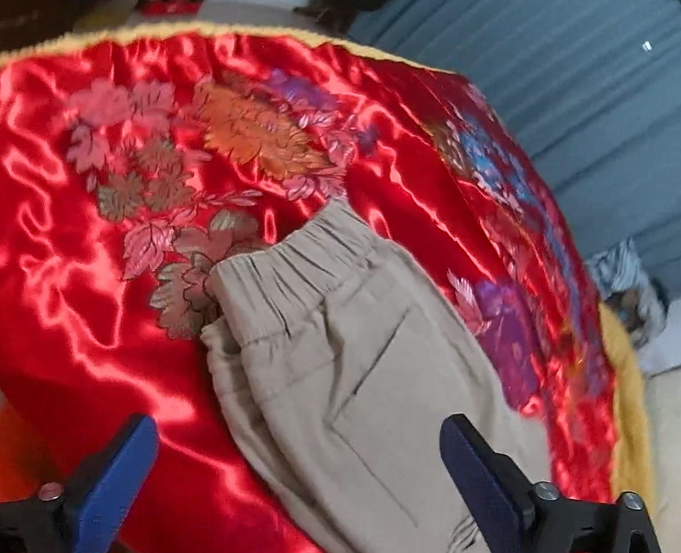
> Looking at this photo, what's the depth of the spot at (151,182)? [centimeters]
That's 19.5 cm.
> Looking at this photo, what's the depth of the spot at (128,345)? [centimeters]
That's 14.4 cm.
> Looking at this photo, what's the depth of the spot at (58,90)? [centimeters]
That's 17.2 cm.
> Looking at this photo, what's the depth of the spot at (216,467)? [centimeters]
That's 13.6 cm.
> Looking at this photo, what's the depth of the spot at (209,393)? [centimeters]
That's 15.4 cm.
